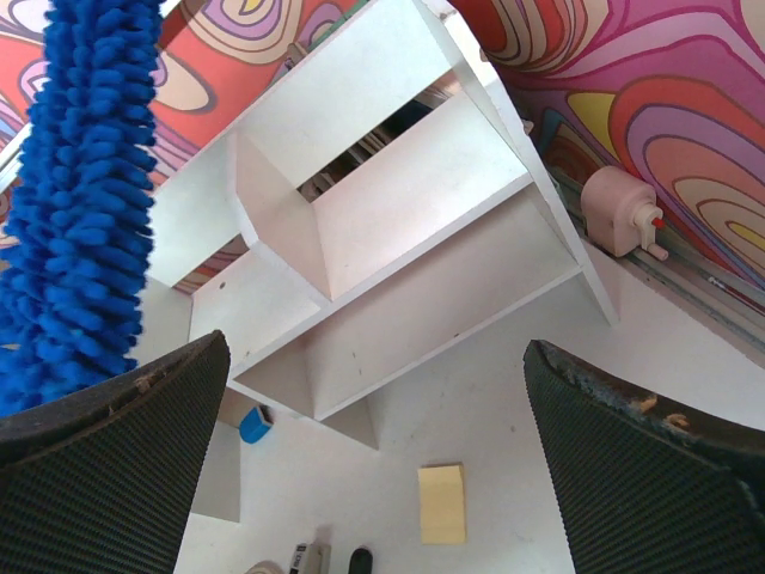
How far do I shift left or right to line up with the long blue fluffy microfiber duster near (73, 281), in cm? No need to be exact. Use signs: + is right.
-14
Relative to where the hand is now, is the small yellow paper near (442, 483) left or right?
right
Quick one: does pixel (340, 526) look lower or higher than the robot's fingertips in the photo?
lower
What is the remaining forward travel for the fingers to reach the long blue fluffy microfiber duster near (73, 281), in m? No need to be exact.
0.06
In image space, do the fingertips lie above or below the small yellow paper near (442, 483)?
above
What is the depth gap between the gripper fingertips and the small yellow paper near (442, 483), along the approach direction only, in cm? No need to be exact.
9
